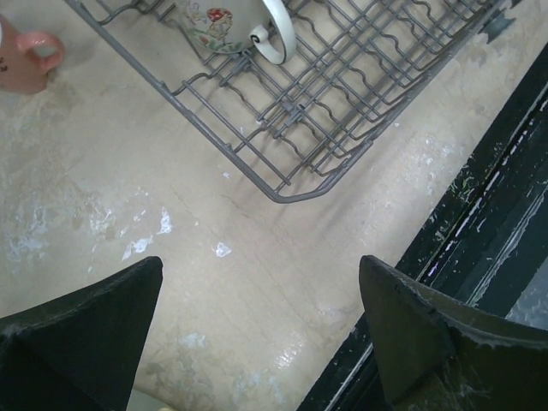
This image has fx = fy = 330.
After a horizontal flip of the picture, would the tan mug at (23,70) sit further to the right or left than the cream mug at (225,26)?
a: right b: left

a

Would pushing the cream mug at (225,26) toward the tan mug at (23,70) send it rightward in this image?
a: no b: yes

a

